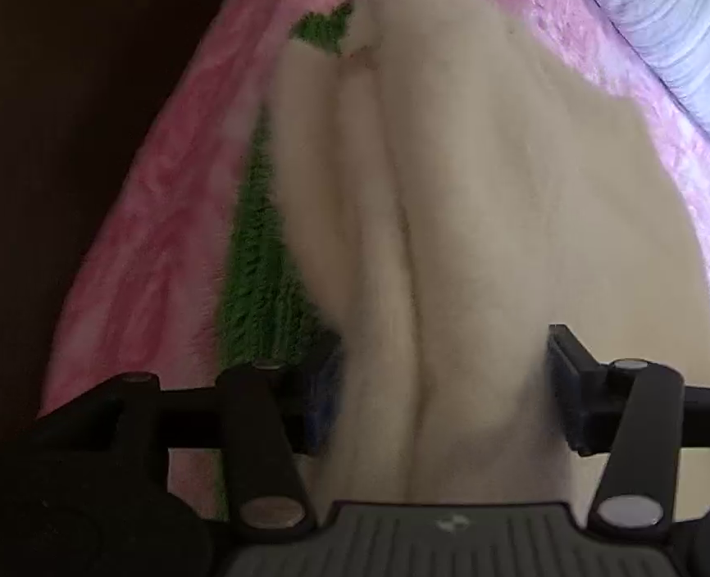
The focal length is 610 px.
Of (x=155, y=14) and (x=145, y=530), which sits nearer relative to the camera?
(x=145, y=530)

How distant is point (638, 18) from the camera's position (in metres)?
0.504

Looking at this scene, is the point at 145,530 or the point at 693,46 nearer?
the point at 145,530

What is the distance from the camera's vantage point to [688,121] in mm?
590

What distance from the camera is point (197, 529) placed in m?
0.063

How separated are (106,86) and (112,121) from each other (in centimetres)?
5.4

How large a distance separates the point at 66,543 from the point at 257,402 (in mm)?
41

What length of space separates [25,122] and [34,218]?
0.129m

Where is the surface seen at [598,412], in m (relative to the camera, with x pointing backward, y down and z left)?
(-0.096, 0.022, -0.040)

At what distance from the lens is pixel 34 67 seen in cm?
72.4

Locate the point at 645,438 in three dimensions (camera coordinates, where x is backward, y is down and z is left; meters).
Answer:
(-0.075, 0.022, -0.039)

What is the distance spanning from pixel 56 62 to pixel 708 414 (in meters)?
0.879

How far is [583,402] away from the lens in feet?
0.324

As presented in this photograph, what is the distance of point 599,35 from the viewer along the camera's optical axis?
1.643 feet

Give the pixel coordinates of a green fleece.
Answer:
[259,257]

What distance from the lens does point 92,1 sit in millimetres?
788

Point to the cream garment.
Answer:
(464, 175)

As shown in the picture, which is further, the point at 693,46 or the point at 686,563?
the point at 693,46

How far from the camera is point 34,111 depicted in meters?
0.719
